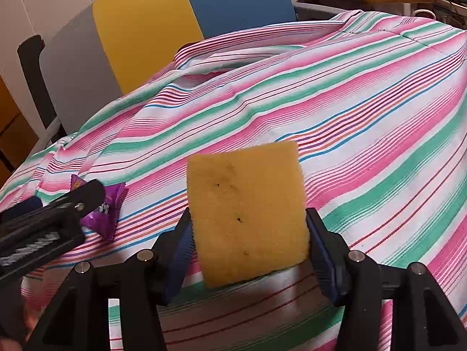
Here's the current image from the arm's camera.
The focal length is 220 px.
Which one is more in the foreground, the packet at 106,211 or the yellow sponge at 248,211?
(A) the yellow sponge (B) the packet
A
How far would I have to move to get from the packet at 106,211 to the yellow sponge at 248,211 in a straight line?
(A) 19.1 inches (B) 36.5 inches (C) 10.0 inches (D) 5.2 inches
D
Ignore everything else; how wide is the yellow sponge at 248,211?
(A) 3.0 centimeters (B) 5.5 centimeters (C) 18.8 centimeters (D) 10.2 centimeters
B
